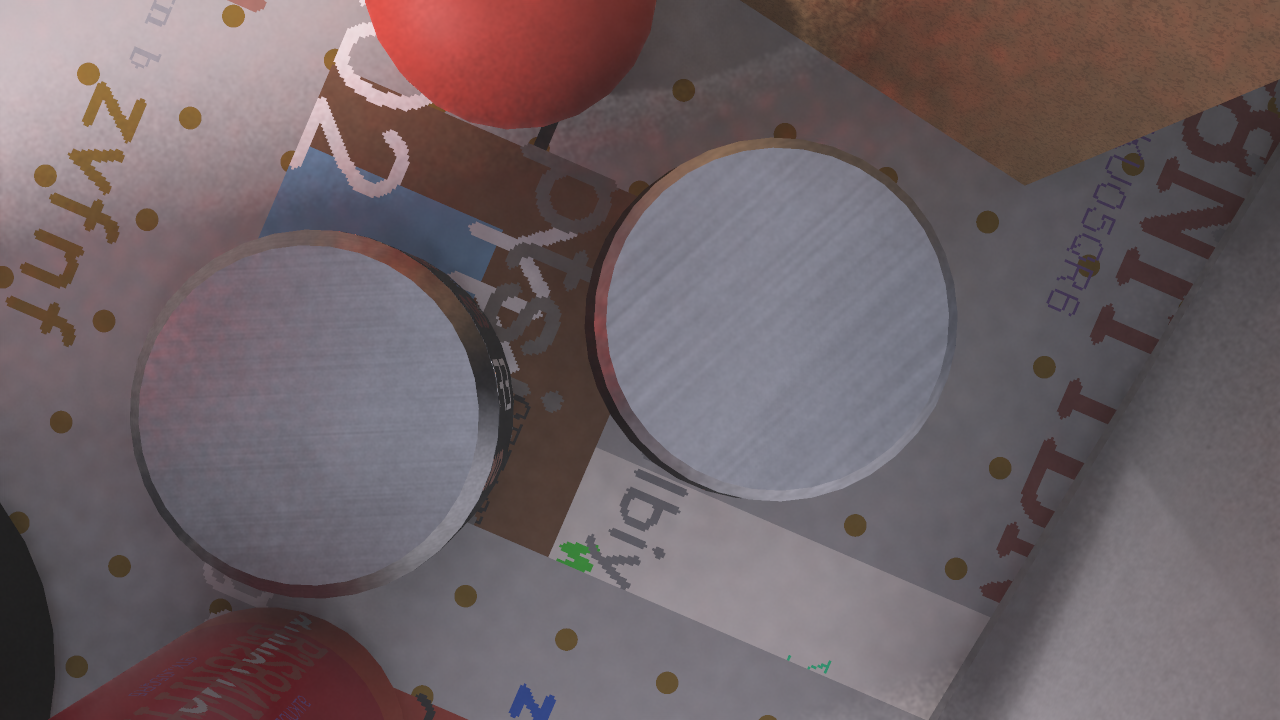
Q1. Okay, how far behind the jar at pixel (771,320) does the can at pixel (320,412) sit, in centimetres? Just the number.
A1. 6.8

Q2. Okay, how far behind the surface at (705,251) does the surface at (1271,179) sit, in centimetres? Just the number.
A2. 8.9

Q3. How far apart, point to point, are the jar at pixel (771,320) and the surface at (665,158), in centimetres? Just the number.
A3. 11.3

Q4. What's nearer the camera in this picture, the surface at (734,379) or the surface at (665,158)?
A4. surface at (734,379)

